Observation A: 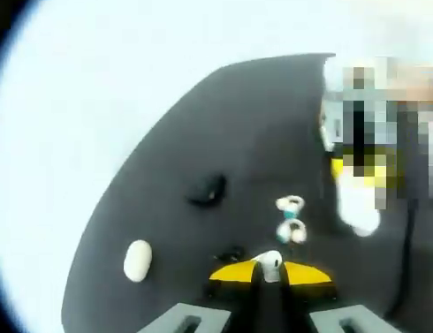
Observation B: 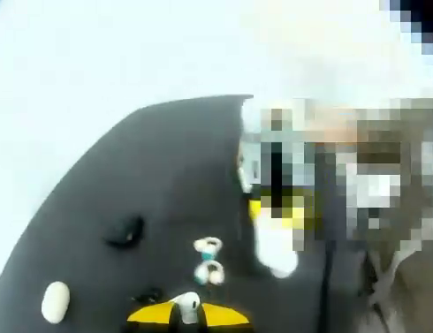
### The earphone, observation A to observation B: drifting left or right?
Left

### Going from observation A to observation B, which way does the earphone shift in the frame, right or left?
Left

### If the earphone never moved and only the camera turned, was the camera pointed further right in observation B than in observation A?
Yes

